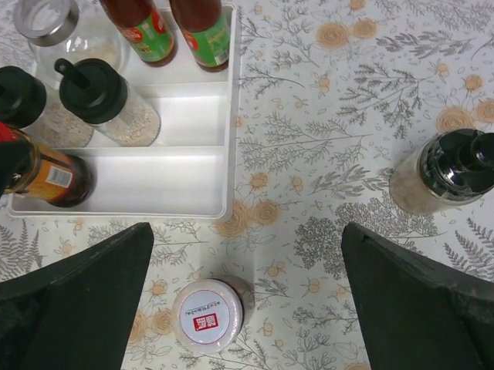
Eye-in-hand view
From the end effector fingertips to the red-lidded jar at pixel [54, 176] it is 0.29 m.
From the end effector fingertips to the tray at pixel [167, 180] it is 0.28 m.
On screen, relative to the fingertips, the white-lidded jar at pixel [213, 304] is lower.
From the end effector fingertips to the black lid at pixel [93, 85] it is 0.26 m.
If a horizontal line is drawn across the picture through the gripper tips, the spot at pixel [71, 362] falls below it.
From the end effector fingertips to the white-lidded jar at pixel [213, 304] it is 0.16 m.
